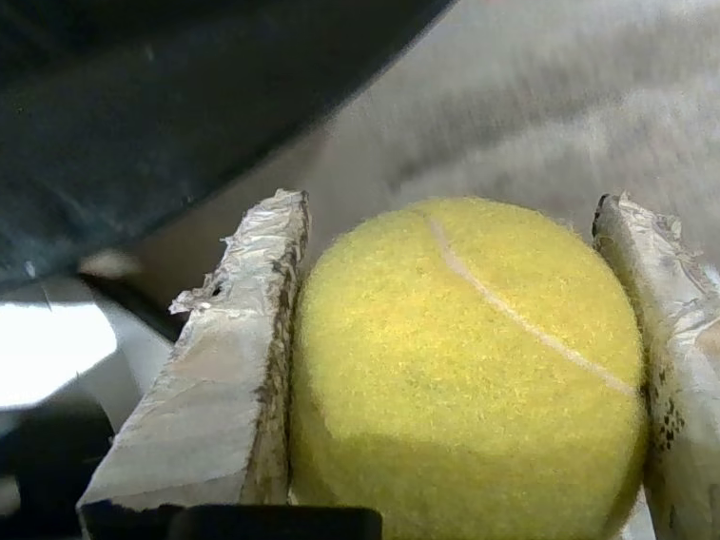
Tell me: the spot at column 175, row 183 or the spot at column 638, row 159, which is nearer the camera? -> I'd say the spot at column 175, row 183.
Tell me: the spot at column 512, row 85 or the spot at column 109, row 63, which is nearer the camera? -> I'd say the spot at column 109, row 63.
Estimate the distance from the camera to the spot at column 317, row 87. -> Looks like 0.256 m.
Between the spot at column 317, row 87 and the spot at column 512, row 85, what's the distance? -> approx 0.482 m
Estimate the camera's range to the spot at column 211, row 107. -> Looks like 0.258 m.
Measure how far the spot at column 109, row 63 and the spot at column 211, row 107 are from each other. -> Close to 0.048 m.
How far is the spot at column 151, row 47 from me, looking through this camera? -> The spot at column 151, row 47 sits about 0.261 m away.
